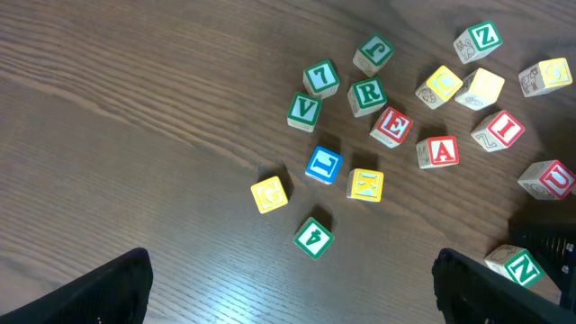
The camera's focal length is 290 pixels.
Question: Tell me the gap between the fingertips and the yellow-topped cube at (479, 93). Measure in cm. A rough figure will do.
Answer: The yellow-topped cube at (479, 93) is 31 centimetres away.

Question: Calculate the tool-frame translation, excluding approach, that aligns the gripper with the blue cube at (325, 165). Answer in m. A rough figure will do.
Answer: The alignment correction needed for the blue cube at (325, 165) in gripper coordinates is 0.04 metres to the right and 0.06 metres down.

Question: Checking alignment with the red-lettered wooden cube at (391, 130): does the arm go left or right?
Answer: That's right.

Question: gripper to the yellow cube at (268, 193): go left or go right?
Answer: The answer is left.

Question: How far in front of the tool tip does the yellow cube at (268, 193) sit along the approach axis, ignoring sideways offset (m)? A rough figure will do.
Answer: Roughly 0.18 metres ahead of the tips.

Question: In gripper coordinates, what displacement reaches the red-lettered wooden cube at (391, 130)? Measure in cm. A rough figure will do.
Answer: Shift 10 centimetres to the right, 3 centimetres down and 22 centimetres forward.

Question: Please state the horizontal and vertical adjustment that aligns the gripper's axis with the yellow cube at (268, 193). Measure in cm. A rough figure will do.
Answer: To center the yellow cube at (268, 193) on the tool axis, the gripper moves 2 centimetres to the left and 9 centimetres down.

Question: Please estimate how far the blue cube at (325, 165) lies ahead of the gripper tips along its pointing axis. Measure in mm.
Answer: 196 millimetres or so.

